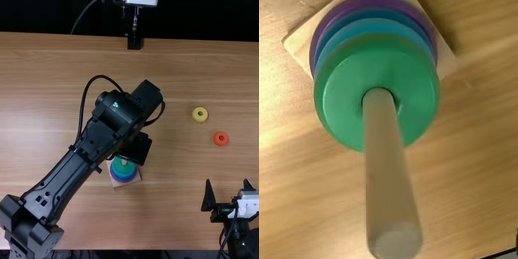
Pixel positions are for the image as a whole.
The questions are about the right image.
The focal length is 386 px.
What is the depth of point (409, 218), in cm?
9.6
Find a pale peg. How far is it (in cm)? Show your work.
Pixel: (392, 184)
Edge pixels: (365, 177), (409, 175)
Apparent size = sqrt((409 - 365)**2 + (177 - 175)**2) = 44 px
Actual size ~ 1.3 cm
Distance from the camera = focal length * actual size / apparent size = 386 * 1.3 / 44 = 11.4 cm
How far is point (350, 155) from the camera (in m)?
0.297
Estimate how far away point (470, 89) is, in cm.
28.0
